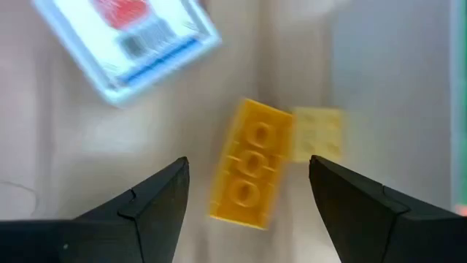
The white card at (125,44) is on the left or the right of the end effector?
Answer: left
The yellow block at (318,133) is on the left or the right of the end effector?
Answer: right
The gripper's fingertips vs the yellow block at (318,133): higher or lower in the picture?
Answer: Lower.
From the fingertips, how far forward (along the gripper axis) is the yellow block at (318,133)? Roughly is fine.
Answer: Approximately 0.03 m.
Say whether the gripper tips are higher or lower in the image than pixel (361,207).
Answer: Higher.
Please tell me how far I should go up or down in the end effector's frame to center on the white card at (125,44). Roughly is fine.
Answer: 0.05 m up.
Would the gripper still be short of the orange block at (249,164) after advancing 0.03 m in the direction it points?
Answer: Nope.
